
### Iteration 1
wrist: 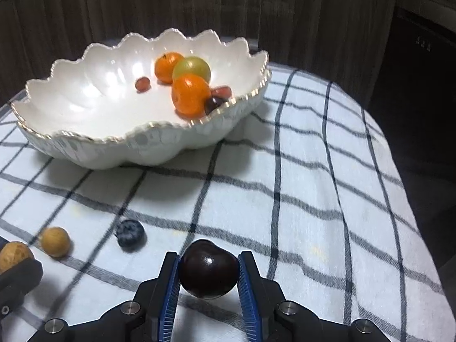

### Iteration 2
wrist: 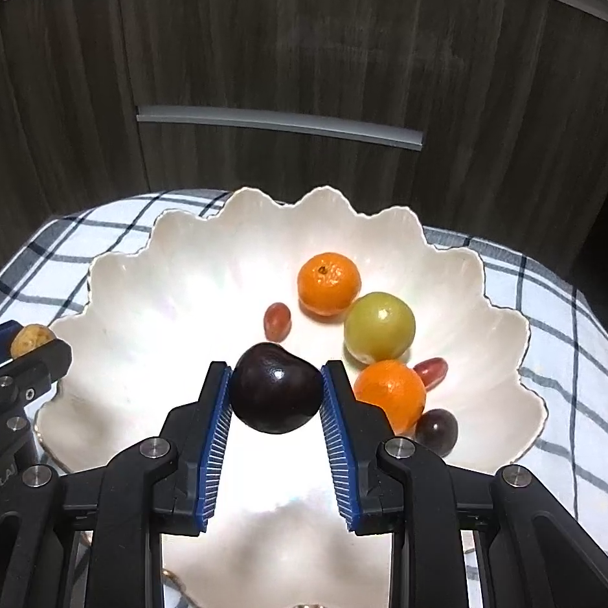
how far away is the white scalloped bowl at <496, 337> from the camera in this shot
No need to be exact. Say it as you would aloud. Twenty-two centimetres.
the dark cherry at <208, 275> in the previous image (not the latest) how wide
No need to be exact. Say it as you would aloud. Three centimetres.
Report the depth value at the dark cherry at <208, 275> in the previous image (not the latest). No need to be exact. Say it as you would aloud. Ten centimetres.
